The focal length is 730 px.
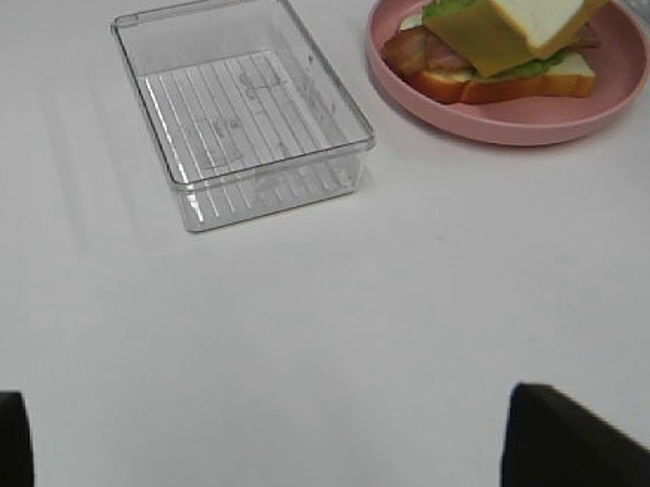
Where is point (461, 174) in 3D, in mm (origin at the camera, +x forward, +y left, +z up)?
(518, -94, 47)

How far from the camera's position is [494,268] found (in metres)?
0.47

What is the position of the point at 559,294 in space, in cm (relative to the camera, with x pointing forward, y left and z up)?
(45.5, -14.0, -3.0)

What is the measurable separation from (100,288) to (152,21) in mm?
223

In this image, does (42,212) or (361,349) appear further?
(42,212)

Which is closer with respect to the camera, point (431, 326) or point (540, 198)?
point (431, 326)

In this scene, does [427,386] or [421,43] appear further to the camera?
[421,43]

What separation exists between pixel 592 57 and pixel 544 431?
549 millimetres

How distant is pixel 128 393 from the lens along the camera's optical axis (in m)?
0.39

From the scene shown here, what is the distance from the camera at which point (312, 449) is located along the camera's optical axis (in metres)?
0.38

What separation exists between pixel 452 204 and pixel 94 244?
236 mm

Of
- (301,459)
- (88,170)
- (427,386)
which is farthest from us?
(88,170)

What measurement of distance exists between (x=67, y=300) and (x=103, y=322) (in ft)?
0.09

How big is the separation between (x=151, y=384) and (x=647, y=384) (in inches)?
10.62

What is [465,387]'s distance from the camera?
1.341 feet

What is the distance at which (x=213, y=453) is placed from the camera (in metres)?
0.37

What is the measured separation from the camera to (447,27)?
569mm

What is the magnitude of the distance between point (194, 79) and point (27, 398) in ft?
0.94

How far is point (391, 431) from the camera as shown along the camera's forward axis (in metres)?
0.39

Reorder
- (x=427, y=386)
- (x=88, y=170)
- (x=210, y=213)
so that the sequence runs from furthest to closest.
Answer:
(x=88, y=170) > (x=210, y=213) > (x=427, y=386)

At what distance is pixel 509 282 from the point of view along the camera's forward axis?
45.9 centimetres

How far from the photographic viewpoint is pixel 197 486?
36.1 cm

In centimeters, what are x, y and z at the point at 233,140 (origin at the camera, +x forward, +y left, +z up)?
(52.8, 6.6, 7.4)
